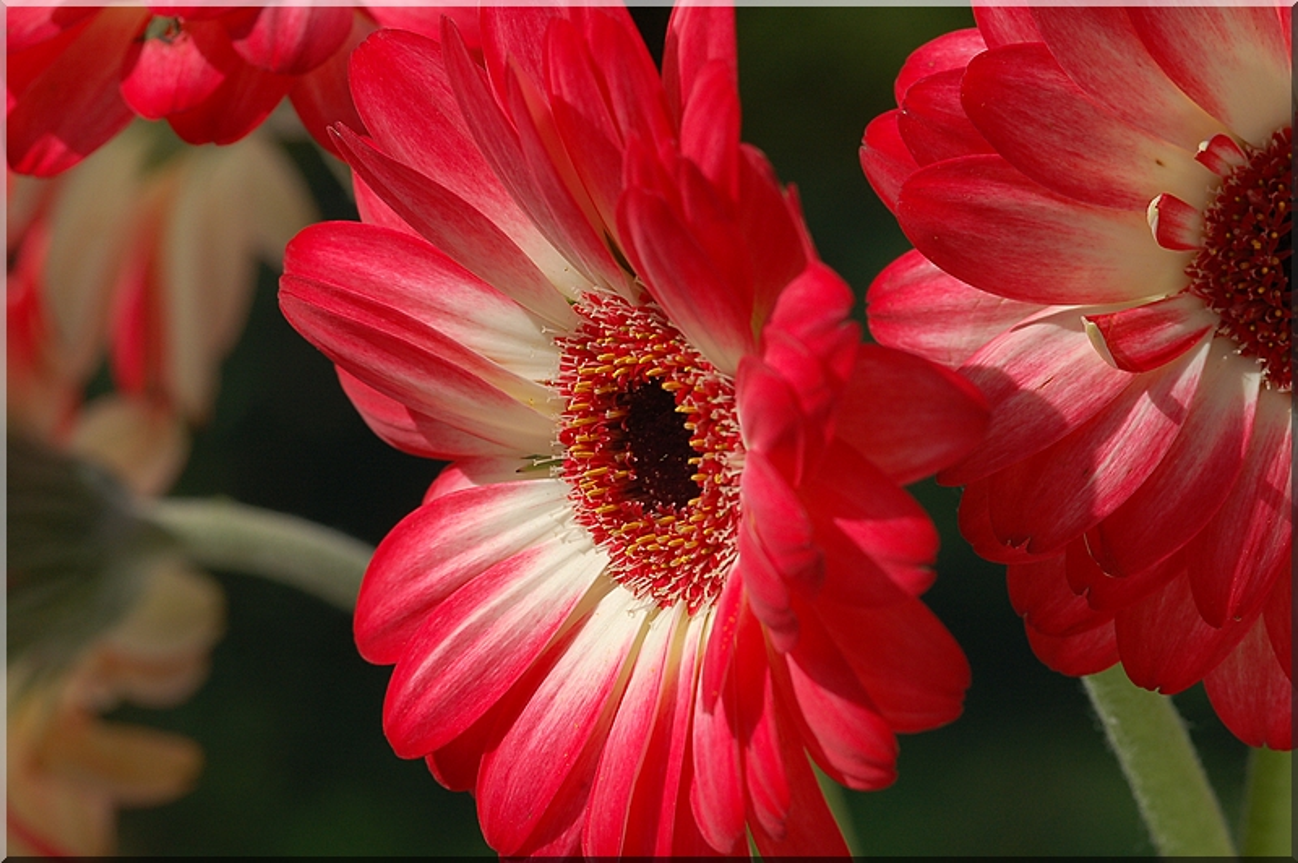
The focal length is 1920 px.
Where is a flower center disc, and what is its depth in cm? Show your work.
Position in the image: (649, 453)
Endpoints: (607, 297), (691, 612)
Apparent span = sqrt((691 - 607)^2 + (612 - 297)^2) = 326 px
Physical span ≈ 3.4 cm
Depth = focal length * physical span / apparent span = 1920 * 3.4 / 326 = 20.0 cm
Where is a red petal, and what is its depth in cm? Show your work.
Position in the image: (1031, 237)
Endpoints: (901, 198), (1183, 283)
Apparent span = sqrt((1183 - 901)^2 + (283 - 198)^2) = 295 px
Physical span ≈ 2.6 cm
Depth = focal length * physical span / apparent span = 1920 * 2.6 / 295 = 16.9 cm
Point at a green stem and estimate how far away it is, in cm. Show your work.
Position in the image: (265, 545)
Endpoints: (146, 510), (362, 575)
Apparent span = sqrt((362 - 146)^2 + (575 - 510)^2) = 226 px
Physical span ≈ 2.8 cm
Depth = focal length * physical span / apparent span = 1920 * 2.8 / 226 = 23.8 cm
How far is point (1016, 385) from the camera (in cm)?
16.7
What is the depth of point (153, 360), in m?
0.298
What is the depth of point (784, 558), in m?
0.154
